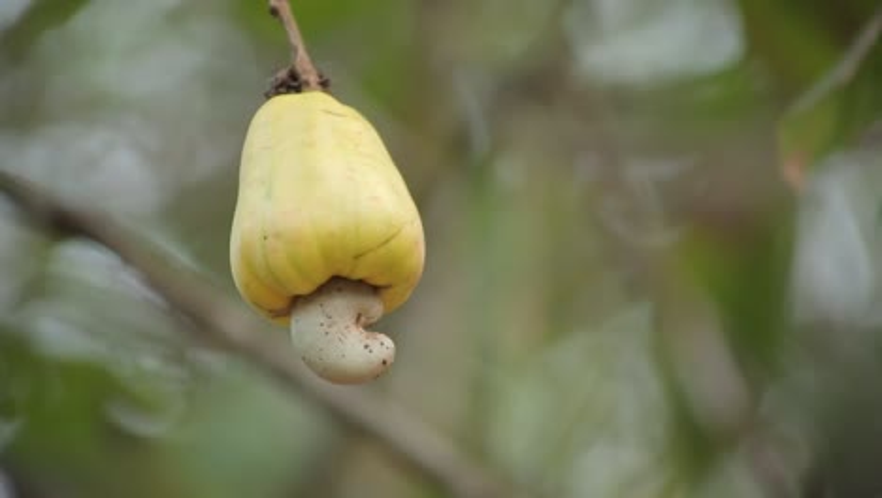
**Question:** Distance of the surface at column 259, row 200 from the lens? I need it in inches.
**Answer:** Somewhere near 25.2 inches.

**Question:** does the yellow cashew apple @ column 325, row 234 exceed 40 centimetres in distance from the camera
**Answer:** yes

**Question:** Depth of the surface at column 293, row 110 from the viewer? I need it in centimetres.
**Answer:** 67.3 centimetres.

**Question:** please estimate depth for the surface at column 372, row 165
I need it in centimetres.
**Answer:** I'd say 65.1 centimetres.

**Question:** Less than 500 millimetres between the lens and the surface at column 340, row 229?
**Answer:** no

